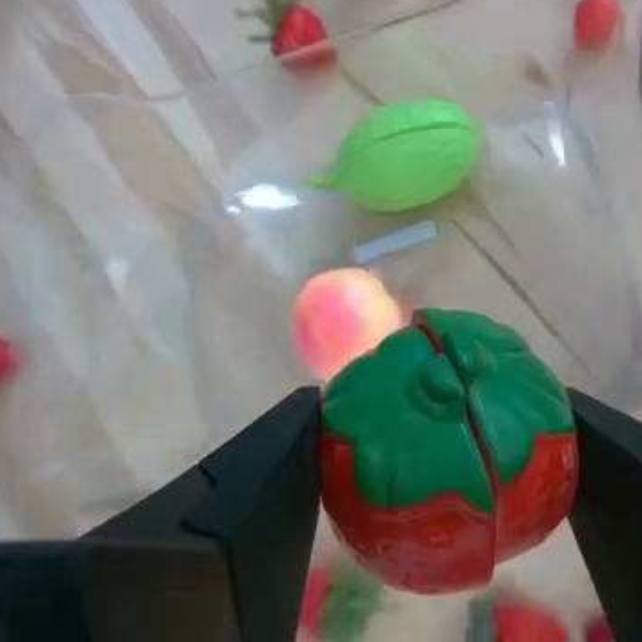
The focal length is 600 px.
the red toy tomato at 448,448 width ... 42 mm.
the red toy tomato at 448,448 depth ... 84 mm.
